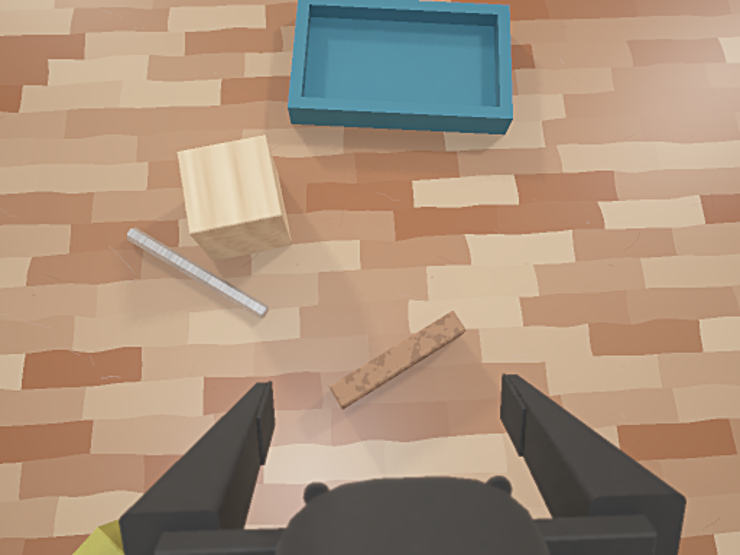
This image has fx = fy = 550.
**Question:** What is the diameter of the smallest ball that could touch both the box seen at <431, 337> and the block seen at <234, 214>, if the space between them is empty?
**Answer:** approximately 6 cm

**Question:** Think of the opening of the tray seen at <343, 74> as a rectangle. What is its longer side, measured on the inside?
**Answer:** approximately 9 cm

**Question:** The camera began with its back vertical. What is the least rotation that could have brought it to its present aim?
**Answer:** approximately 74 deg

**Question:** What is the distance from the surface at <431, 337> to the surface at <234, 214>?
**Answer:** approximately 9 cm

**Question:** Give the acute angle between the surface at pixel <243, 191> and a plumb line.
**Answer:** approximately 90 deg

